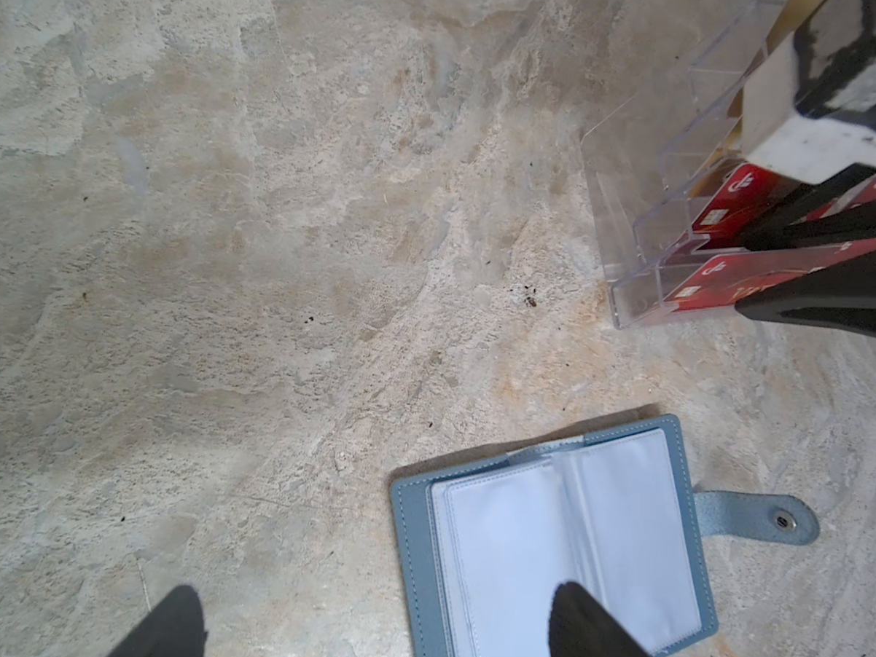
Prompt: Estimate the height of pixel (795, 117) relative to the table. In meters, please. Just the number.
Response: 0.128

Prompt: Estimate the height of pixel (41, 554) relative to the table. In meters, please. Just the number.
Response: 0.000

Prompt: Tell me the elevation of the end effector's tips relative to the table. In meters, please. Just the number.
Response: 0.118

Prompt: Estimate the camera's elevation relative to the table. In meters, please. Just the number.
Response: 0.215

